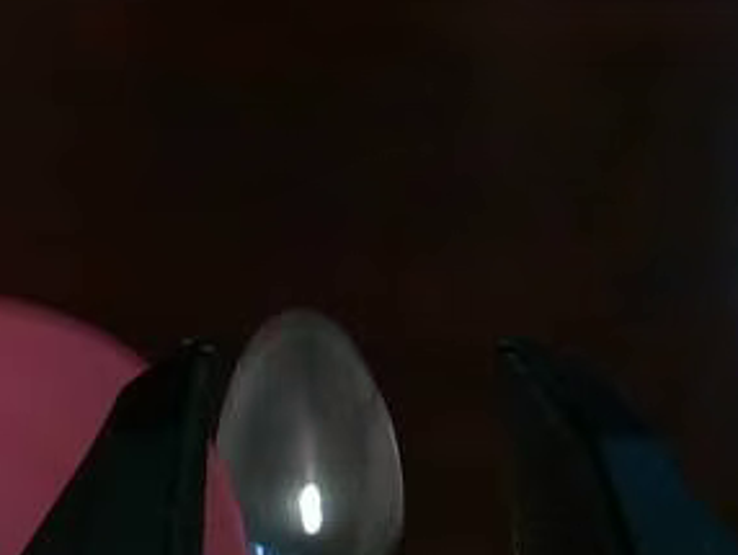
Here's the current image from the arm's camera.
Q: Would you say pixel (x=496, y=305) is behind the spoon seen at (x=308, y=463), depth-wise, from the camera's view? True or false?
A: True.
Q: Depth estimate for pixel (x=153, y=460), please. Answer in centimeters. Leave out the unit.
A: 8.3
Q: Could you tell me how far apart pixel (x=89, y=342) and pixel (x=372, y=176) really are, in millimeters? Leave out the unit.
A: 115
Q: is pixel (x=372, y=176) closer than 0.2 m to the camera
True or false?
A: False.
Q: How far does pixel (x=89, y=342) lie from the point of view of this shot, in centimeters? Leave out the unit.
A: 25.3
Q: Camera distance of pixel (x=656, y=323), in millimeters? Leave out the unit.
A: 271
